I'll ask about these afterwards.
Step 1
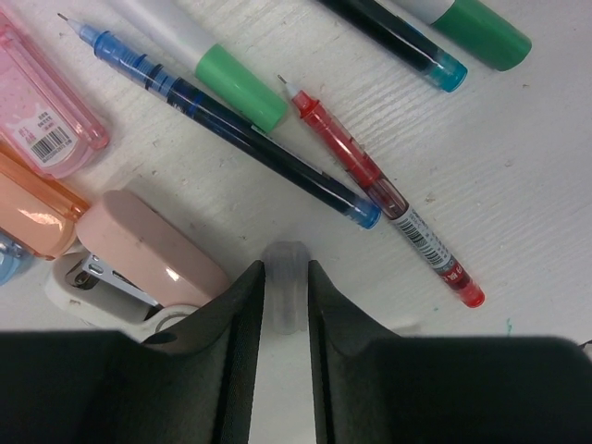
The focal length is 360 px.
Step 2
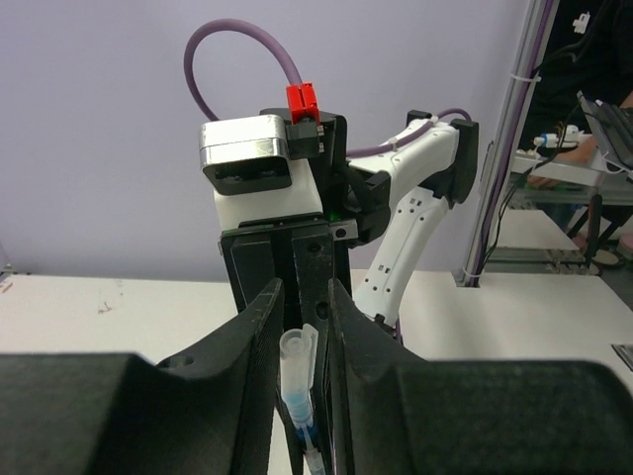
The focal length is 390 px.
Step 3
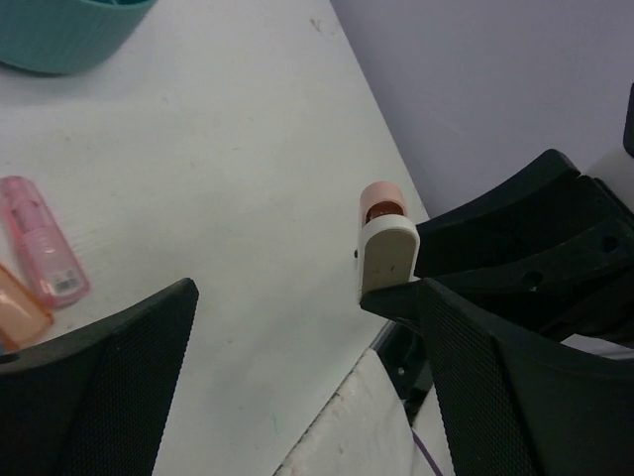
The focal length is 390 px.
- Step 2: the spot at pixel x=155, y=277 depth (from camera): 88 centimeters
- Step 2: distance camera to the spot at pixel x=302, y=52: 64 centimeters
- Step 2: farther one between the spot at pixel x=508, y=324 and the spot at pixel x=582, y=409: the spot at pixel x=508, y=324
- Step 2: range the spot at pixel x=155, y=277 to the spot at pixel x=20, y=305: 25 centimeters
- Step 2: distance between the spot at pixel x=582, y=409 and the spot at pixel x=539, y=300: 88 centimeters
